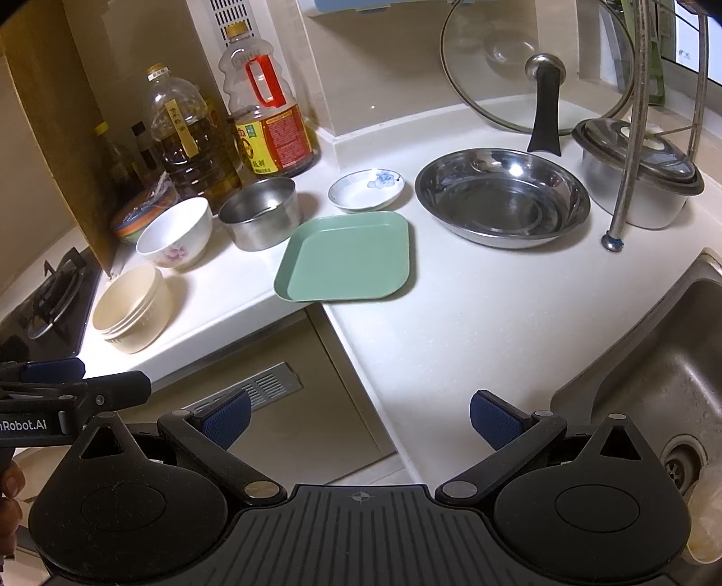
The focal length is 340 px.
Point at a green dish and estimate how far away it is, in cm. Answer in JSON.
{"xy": [357, 255], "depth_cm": 35.8}
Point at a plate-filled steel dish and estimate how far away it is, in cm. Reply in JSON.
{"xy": [500, 198], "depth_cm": 36.2}
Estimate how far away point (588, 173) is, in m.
0.331
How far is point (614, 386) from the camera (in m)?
0.207
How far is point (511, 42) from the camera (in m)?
0.431
